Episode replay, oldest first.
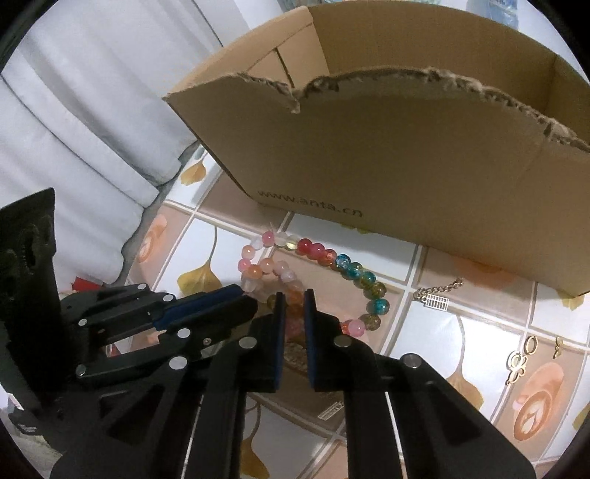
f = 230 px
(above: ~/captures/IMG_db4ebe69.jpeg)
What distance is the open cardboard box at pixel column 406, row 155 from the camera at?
Approximately 6.8 centimetres

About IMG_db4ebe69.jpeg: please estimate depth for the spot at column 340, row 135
Approximately 7.4 centimetres

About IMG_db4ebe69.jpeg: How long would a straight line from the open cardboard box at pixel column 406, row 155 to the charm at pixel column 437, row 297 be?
Approximately 9.0 centimetres

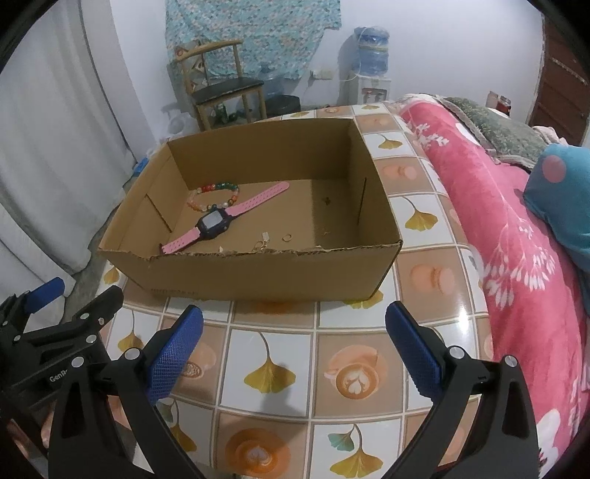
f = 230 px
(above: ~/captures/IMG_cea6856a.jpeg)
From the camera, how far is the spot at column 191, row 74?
Approximately 121.3 centimetres

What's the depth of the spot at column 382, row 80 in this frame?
Approximately 123.0 centimetres

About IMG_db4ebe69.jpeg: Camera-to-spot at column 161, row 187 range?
Approximately 112.5 centimetres

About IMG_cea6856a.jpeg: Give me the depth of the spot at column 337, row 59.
Approximately 131.6 centimetres

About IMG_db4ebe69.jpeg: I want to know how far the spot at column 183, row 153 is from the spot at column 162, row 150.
Approximately 17.6 centimetres

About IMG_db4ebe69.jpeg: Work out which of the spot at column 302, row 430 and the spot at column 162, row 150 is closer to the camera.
The spot at column 302, row 430

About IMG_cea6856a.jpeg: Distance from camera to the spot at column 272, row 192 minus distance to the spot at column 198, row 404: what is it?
Approximately 17.1 centimetres

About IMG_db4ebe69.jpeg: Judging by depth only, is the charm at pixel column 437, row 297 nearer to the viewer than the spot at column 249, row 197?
Yes

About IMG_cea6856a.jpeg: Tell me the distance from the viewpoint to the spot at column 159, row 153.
Approximately 29.2 centimetres

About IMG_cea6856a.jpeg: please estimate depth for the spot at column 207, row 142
Approximately 31.5 centimetres

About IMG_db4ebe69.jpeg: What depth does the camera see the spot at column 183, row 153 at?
Approximately 118.7 centimetres

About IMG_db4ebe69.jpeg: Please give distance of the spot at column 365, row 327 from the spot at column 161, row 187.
Approximately 133.6 centimetres

